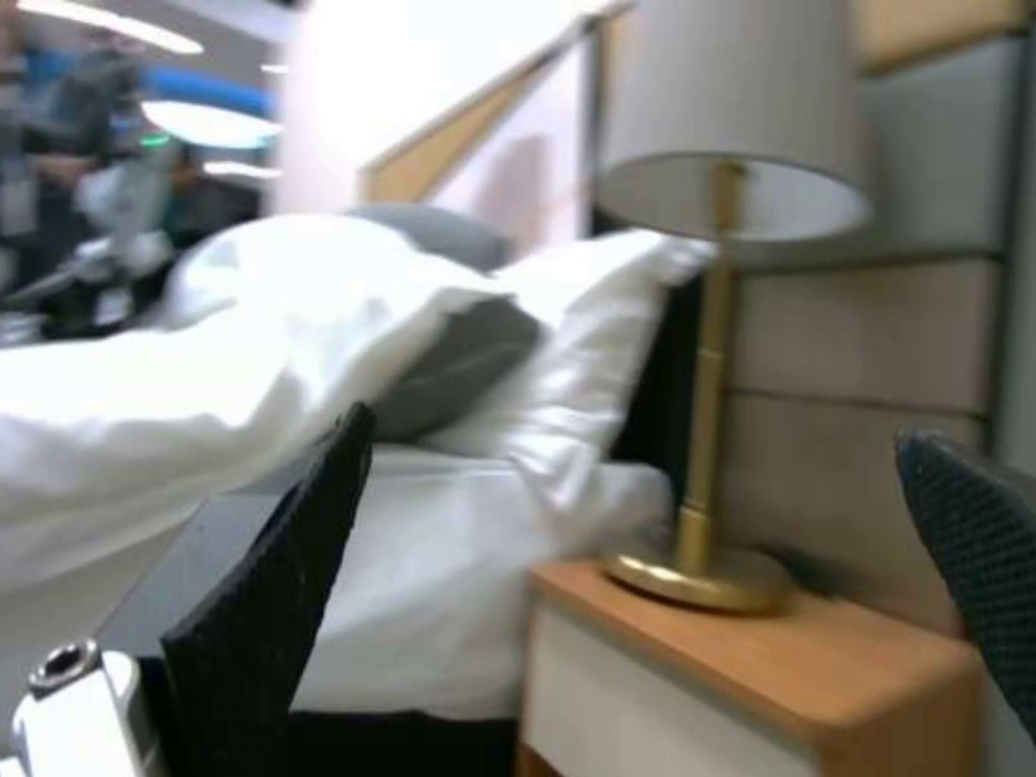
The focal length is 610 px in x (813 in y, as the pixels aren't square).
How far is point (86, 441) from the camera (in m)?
0.472
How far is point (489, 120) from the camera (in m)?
1.421
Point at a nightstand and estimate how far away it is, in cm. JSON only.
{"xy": [742, 705], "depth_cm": 50.8}
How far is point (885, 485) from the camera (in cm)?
74.2
